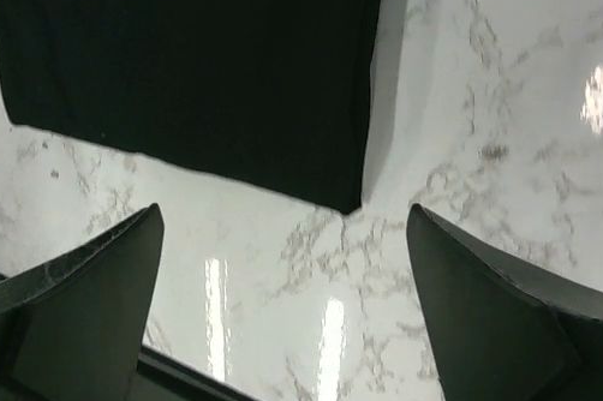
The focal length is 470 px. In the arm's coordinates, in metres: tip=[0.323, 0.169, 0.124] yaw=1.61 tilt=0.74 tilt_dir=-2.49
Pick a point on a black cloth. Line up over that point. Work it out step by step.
Black cloth: at (186, 9)
Spot straight below the gripper: (387, 140)
Error right in the picture ≈ -0.115 m
Error up in the picture ≈ 0.068 m
Picture right, in the arm's axes = (cos(yaw), sin(yaw)) = (cos(1.61), sin(1.61)) = (-0.039, 0.999)
Picture up, in the arm's axes = (-sin(yaw), cos(yaw)) = (-0.999, -0.039)
Move = error right × picture right + error up × picture up = -0.115 × (-0.039, 0.999) + 0.068 × (-0.999, -0.039) = (-0.063, -0.118) m
Target = tip + move = (0.323, 0.169) + (-0.063, -0.118) = (0.260, 0.051) m
Distance to move = √((-0.063)² + (-0.118)²) = 0.134 m
Lined up to begin with (within 0.02 m)? 0.134 ≥ 0.02, so no
